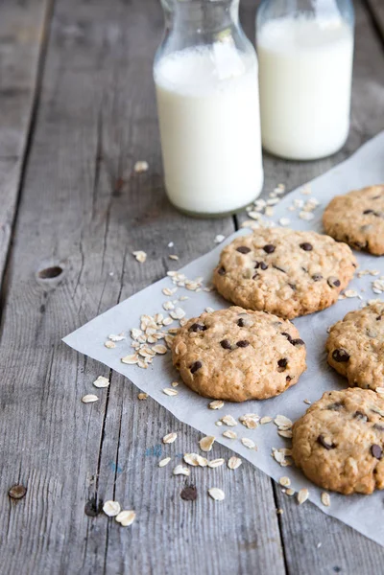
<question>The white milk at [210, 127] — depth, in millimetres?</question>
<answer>645 millimetres</answer>
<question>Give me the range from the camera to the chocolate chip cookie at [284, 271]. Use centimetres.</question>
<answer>60.9 centimetres</answer>
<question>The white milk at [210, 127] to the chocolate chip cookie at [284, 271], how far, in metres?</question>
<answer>0.102 metres</answer>
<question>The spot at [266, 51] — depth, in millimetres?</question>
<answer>691 millimetres</answer>
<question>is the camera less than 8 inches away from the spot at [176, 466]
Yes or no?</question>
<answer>no</answer>
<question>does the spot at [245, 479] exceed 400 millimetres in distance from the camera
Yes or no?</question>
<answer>yes</answer>
